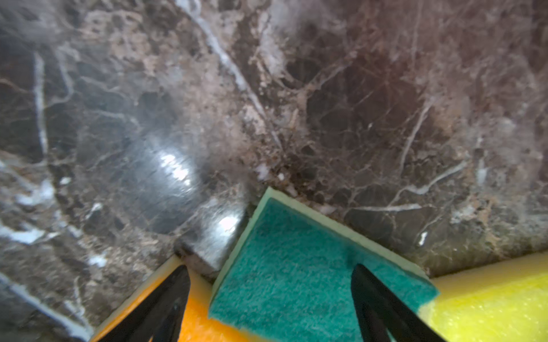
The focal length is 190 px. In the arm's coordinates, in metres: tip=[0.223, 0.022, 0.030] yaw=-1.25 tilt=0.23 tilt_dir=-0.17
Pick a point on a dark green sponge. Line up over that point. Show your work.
Dark green sponge: pixel (282, 295)
Spot straight below the gripper: (265, 267)
Gap right in the image ≈ 0.010 m
Gap up in the image ≈ -0.018 m
Image right, in the arm's axes = (cos(yaw), sin(yaw)) = (cos(-1.25), sin(-1.25)) = (0.315, -0.949)
Image up, in the arm's axes = (-sin(yaw), cos(yaw)) = (0.949, 0.315)
Move = gap right · image right + gap up · image up = 0.010 · (0.315, -0.949) + (-0.018) · (0.949, 0.315) = (-0.014, -0.015) m
New position = tip + move = (0.223, 0.022) + (-0.014, -0.015) = (0.209, 0.007) m
Length of the move = √((-0.014)² + (-0.015)²) = 0.021 m
Already lined up (within 0.02 m)? 0.021 ≥ 0.02, so no
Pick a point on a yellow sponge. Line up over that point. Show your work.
Yellow sponge: pixel (489, 305)
Spot straight below the gripper: (265, 267)
Gap right in the image ≈ 0.138 m
Gap up in the image ≈ -0.035 m
Image right, in the arm's axes = (cos(yaw), sin(yaw)) = (cos(-1.25), sin(-1.25)) = (0.315, -0.949)
Image up, in the arm's axes = (-sin(yaw), cos(yaw)) = (0.949, 0.315)
Move = gap right · image right + gap up · image up = 0.138 · (0.315, -0.949) + (-0.035) · (0.949, 0.315) = (0.010, -0.142) m
New position = tip + move = (0.223, 0.022) + (0.010, -0.142) = (0.233, -0.120) m
Length of the move = √(0.010² + (-0.142)²) = 0.142 m
Already lined up (within 0.02 m)? 0.142 ≥ 0.02, so no
